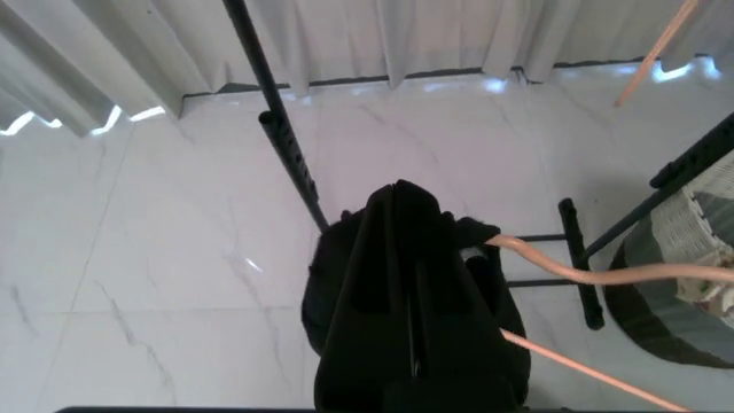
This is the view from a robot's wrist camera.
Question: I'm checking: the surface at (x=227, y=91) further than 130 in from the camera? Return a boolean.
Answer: False

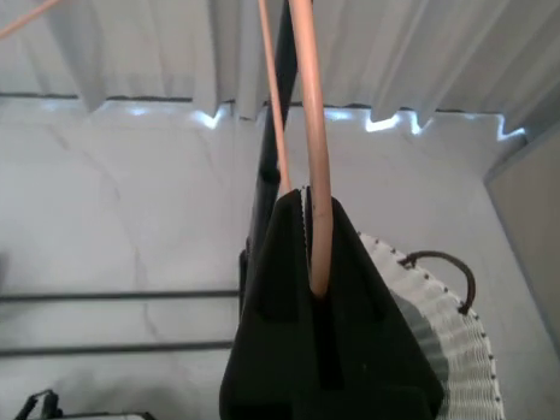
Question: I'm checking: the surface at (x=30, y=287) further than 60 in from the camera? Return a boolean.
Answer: False

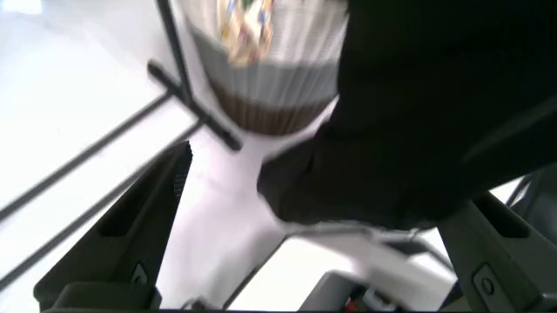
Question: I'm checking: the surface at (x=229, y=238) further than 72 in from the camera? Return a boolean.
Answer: False

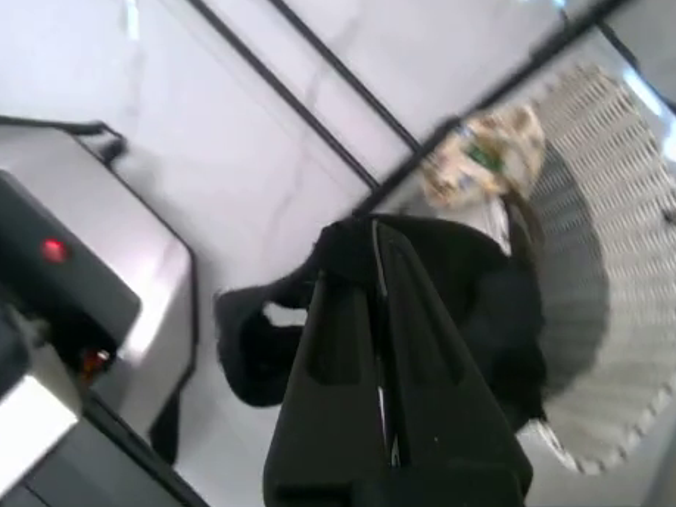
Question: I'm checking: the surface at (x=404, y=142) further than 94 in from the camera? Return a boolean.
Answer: False

